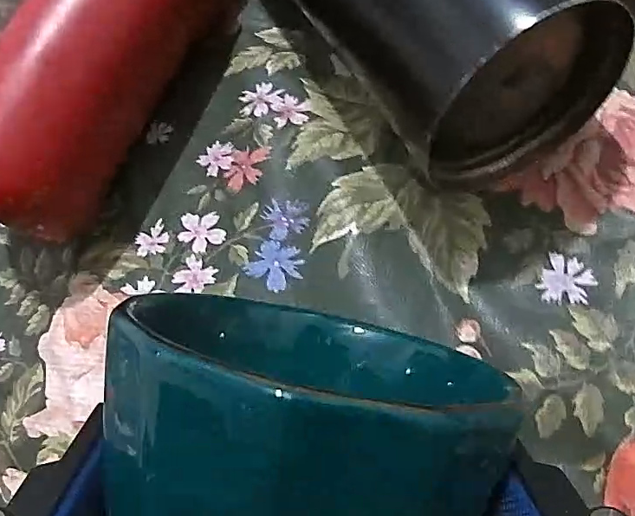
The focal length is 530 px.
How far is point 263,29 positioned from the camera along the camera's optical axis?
0.173 m

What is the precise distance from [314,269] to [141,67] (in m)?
0.080

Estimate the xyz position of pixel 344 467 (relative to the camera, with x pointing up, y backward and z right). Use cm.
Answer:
(-2.7, -6.5, 0.4)

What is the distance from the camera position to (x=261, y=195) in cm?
15.4

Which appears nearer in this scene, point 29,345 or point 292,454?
point 292,454

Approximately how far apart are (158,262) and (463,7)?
113 mm

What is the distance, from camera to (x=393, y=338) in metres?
0.120

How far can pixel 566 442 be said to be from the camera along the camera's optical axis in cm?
11.1

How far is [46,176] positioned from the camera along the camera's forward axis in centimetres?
13.4

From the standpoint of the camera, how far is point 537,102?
12.2 centimetres

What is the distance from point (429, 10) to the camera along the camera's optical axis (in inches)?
3.77

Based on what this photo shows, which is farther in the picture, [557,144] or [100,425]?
[557,144]

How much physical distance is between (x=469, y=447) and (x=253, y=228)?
0.311 feet

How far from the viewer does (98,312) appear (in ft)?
0.520

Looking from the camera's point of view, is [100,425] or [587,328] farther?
[587,328]

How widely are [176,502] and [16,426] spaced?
0.400 feet

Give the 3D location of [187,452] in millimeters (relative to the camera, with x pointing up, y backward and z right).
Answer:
(-26, -66, -17)

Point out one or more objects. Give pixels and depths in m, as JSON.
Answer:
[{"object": "teal cup", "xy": [299, 468], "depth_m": 0.063}]
